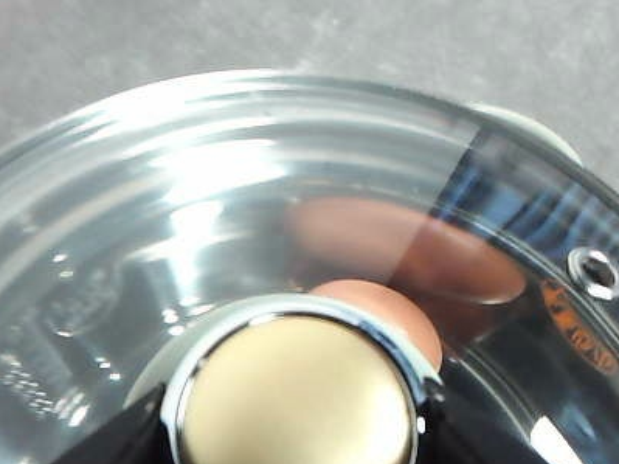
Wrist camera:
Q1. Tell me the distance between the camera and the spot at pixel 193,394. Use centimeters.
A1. 11.0 centimetres.

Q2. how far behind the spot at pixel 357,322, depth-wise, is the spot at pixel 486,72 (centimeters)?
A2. 31.6 centimetres.

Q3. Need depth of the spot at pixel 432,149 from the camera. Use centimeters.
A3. 22.8 centimetres.

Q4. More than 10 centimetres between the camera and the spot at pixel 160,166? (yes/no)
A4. Yes.

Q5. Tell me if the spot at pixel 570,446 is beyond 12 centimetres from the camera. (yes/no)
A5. Yes.

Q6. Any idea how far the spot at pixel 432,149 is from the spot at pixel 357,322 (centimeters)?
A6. 12.3 centimetres.

